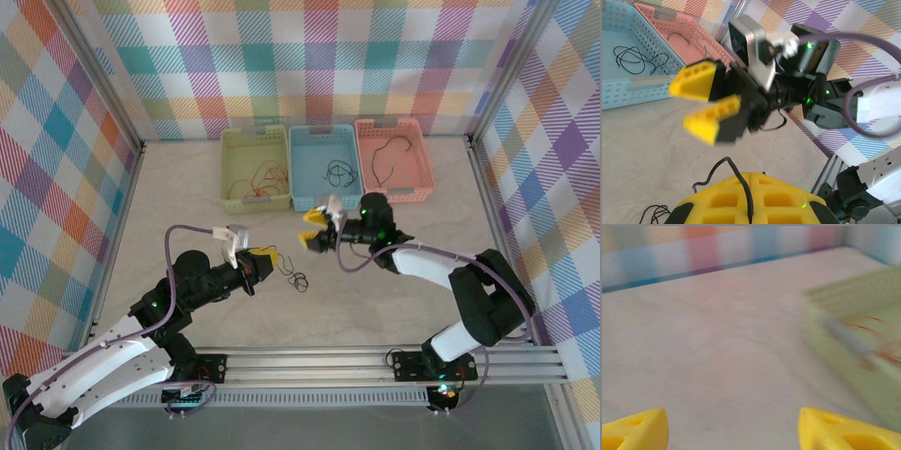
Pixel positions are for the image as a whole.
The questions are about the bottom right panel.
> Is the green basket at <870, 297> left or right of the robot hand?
Pretty sure it's right.
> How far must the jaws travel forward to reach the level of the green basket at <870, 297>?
32.1 centimeters in the pointing direction.
